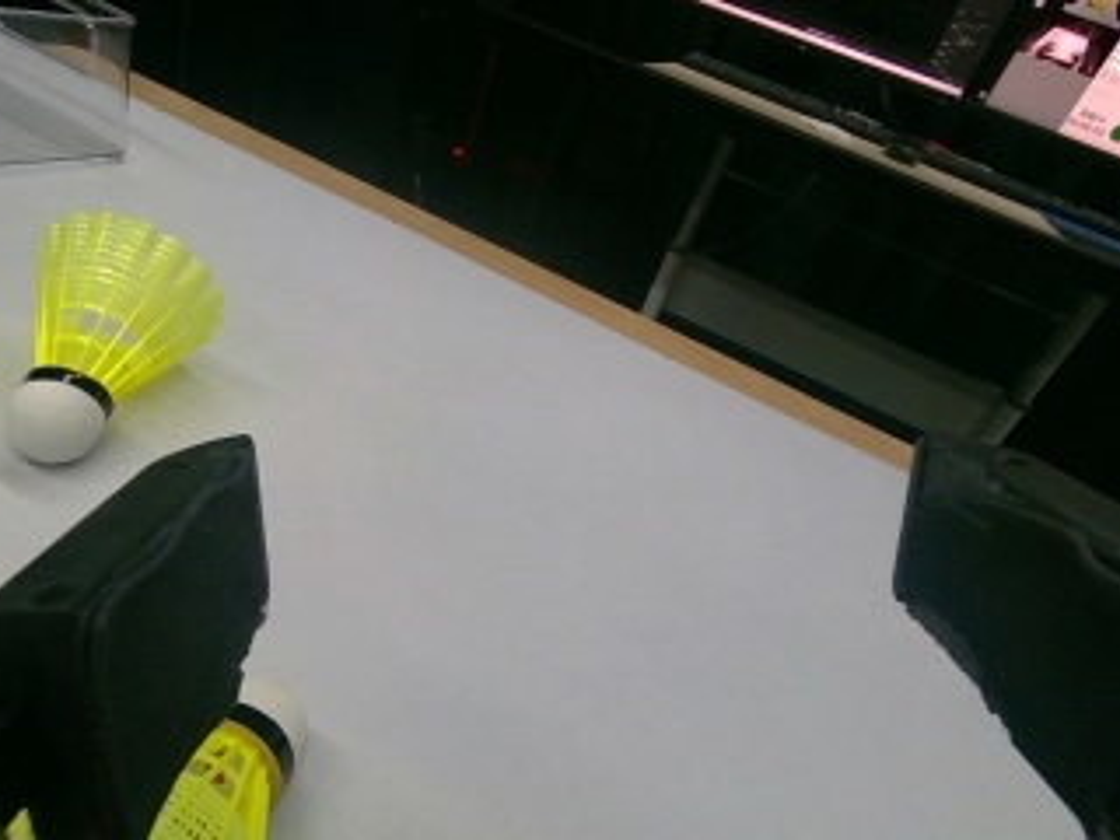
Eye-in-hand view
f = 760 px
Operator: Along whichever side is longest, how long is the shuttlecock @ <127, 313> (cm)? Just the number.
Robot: 7.3
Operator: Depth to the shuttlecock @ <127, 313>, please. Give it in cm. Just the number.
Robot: 25.3
